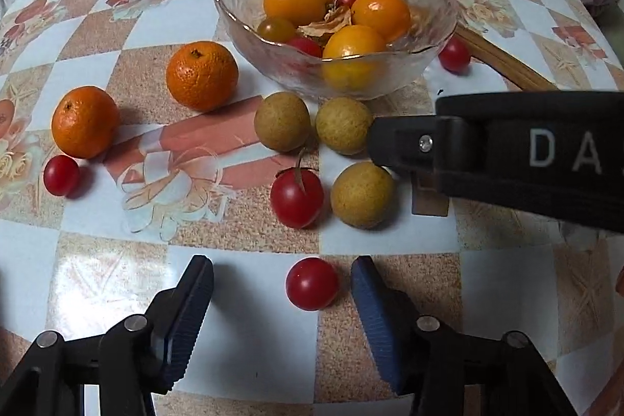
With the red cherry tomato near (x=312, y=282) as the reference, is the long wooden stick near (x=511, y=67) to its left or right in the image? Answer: right
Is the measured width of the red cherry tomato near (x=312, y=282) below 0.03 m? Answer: yes
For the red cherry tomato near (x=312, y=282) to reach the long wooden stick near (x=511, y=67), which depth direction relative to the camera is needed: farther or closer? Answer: farther
